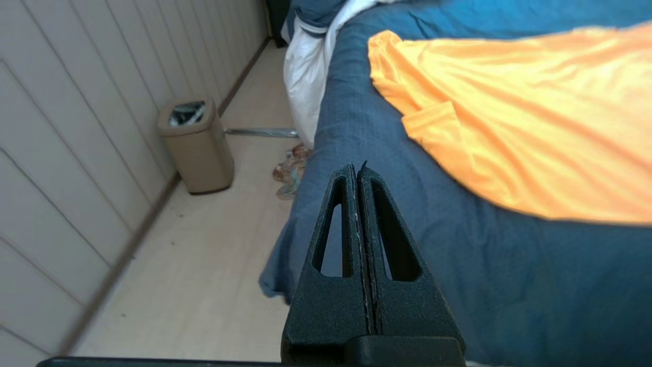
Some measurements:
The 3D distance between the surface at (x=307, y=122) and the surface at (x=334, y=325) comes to 109 cm.
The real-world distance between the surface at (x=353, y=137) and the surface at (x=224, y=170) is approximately 94 cm.
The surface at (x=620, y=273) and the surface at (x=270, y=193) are 108 cm apart.
